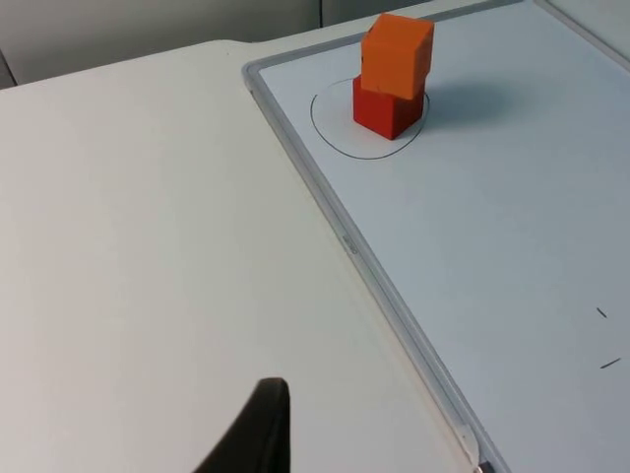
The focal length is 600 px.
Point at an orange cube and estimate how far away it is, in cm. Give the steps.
Location: (397, 46)
Endpoints: (361, 51), (430, 61)
Size in pixels = √((430 − 361)² + (61 − 51)²) = 70 px
Real size ≈ 6.2 cm
Depth = focal length × real size ÷ size in pixels = 600 × 6.2 ÷ 70 = 53.1 cm
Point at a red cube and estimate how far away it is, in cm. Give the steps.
Location: (386, 113)
Endpoints: (353, 104), (422, 114)
Size in pixels = √((422 − 353)² + (114 − 104)²) = 70 px
Real size ≈ 6.9 cm
Depth = focal length × real size ÷ size in pixels = 600 × 6.9 ÷ 70 = 59.1 cm
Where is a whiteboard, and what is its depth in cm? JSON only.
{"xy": [493, 222], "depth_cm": 51.3}
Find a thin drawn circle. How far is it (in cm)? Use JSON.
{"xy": [427, 101], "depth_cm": 62.9}
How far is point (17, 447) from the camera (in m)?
0.405
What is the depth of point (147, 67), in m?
0.703
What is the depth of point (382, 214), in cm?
52.6
